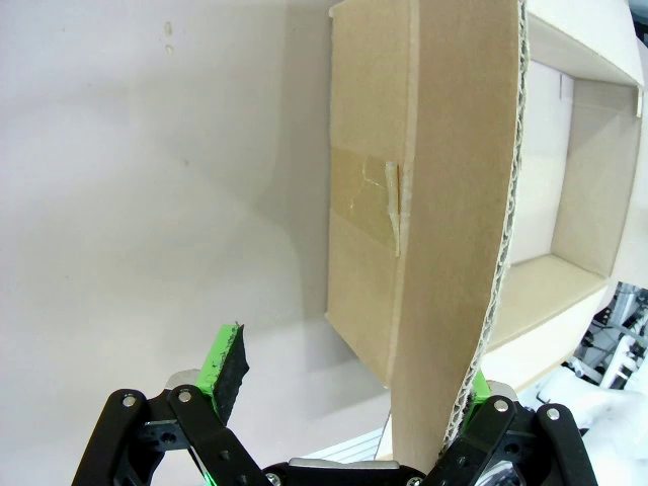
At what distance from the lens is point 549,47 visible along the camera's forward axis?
24.4 cm

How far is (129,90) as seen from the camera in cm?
19.3

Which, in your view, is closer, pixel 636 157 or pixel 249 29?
pixel 249 29

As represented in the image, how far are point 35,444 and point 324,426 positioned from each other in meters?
0.311

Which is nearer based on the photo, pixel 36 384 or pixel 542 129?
pixel 36 384

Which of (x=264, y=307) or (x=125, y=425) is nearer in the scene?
(x=125, y=425)

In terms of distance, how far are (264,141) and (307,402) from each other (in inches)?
10.01

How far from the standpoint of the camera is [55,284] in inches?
8.28

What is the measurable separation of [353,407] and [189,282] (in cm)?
23.9

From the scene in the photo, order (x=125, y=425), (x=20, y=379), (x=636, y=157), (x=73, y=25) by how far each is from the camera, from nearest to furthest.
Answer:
(x=125, y=425) → (x=73, y=25) → (x=20, y=379) → (x=636, y=157)

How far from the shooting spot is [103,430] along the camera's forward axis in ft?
0.247

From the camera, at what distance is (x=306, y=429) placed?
14.40 inches

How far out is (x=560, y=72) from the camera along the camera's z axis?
34.1cm

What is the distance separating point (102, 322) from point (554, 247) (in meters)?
0.528

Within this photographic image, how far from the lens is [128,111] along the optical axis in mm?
198

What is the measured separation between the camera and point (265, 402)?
0.327 metres

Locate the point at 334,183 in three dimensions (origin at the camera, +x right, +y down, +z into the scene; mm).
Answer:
(7, -46, 260)

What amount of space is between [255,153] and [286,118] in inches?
1.26

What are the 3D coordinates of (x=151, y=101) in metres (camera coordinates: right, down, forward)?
(-0.109, -0.092, 0.202)

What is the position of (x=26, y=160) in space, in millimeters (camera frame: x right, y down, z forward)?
(-191, -56, 176)

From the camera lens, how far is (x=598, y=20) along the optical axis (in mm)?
204

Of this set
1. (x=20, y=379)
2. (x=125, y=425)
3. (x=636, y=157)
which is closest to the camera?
(x=125, y=425)

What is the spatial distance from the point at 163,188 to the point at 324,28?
0.517ft
